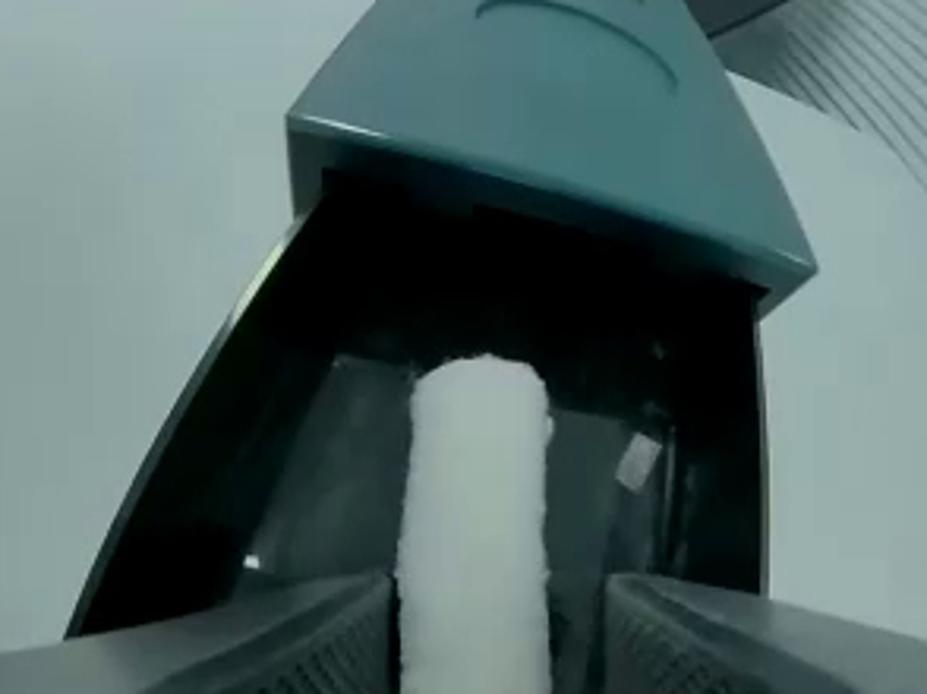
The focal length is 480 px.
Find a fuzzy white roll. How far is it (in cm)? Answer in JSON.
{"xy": [468, 566], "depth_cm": 9.9}
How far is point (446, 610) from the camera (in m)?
0.10
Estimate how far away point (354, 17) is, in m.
0.29
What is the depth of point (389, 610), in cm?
9.6
